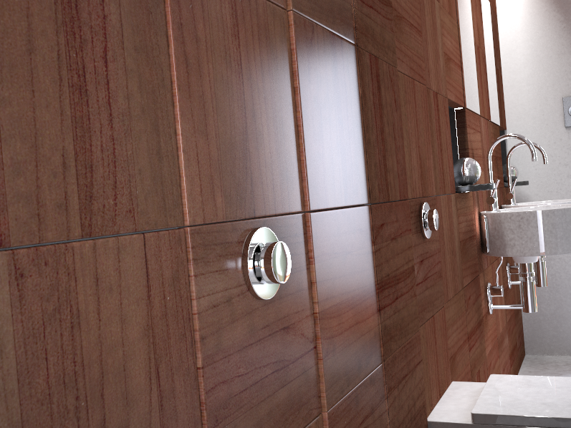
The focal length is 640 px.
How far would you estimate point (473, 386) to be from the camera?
119cm

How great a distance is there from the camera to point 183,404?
0.69 metres

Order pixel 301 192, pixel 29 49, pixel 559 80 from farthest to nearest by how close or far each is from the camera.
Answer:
pixel 559 80 → pixel 301 192 → pixel 29 49

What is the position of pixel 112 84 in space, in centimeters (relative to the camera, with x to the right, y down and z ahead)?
(-17, -13, 63)

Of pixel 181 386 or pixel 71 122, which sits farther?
pixel 181 386

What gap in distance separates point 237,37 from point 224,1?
49 mm

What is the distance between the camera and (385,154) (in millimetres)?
1242

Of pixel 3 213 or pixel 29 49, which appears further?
pixel 29 49

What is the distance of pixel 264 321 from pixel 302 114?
339mm

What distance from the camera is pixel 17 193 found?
20.4 inches

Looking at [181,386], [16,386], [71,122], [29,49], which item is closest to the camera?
[16,386]

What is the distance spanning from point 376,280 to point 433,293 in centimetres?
12

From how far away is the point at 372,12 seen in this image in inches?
48.8

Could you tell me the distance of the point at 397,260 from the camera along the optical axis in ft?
4.08

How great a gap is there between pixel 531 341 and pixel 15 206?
37.0 inches

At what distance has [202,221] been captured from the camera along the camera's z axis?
74 cm

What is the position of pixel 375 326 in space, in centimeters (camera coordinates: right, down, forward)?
(18, 22, 124)

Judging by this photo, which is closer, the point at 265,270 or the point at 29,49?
the point at 29,49

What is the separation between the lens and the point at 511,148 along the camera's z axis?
1136 millimetres

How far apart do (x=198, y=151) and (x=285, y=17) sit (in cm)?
35

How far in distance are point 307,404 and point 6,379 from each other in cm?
55

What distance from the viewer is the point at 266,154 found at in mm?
897

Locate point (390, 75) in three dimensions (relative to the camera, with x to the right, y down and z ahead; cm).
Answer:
(20, -27, 123)
